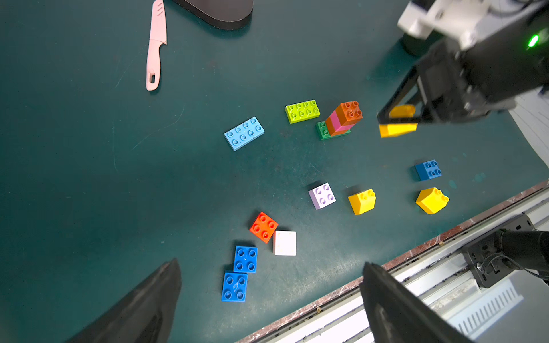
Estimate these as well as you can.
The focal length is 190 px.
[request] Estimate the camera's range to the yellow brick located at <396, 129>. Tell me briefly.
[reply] It's 254 mm away.
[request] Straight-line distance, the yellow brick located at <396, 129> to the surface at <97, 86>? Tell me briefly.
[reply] I get 455 mm.
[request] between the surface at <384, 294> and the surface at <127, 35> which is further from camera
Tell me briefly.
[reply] The surface at <127, 35> is farther.
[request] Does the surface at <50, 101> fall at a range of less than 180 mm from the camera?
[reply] No
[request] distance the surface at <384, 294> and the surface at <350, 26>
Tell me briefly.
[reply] Approximately 540 mm.
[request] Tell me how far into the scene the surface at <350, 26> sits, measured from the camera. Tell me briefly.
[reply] About 455 mm.
